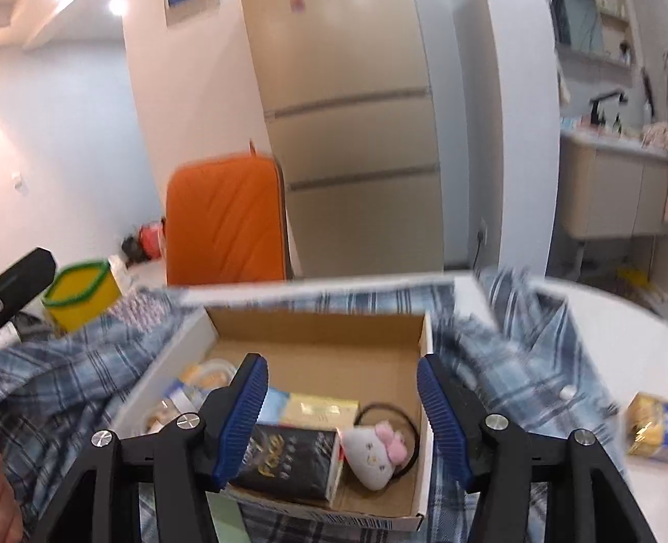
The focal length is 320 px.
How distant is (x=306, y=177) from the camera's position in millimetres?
989

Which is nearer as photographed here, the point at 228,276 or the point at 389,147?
the point at 228,276

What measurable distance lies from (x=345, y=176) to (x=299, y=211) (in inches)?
7.92

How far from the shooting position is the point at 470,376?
22.1 cm

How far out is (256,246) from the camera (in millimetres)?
471

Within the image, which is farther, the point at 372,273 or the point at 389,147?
the point at 372,273

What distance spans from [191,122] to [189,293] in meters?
1.34

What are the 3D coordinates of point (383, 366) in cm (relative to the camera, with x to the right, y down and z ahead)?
(4.6, 8.7, 27.9)

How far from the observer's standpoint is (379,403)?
0.24 m

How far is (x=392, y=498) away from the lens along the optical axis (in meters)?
0.17

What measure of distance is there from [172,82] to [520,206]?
1.74 metres

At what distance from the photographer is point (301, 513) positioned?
150mm

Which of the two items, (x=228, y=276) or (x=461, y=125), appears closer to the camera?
(x=228, y=276)

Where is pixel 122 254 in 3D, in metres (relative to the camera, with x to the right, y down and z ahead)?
(-2.158, -0.179, 2.694)

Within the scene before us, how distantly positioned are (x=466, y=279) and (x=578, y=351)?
17.8cm

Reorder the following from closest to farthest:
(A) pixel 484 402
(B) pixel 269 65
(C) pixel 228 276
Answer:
(A) pixel 484 402, (C) pixel 228 276, (B) pixel 269 65

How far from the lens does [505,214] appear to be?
103.4 centimetres

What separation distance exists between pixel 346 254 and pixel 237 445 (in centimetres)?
105.1

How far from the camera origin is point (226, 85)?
50.75 inches

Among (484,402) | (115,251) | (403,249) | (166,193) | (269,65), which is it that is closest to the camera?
(484,402)

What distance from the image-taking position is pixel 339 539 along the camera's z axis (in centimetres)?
15.2

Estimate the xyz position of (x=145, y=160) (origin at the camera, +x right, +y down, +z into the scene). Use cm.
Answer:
(-204.8, -121.3, 284.0)

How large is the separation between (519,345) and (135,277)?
2939 millimetres
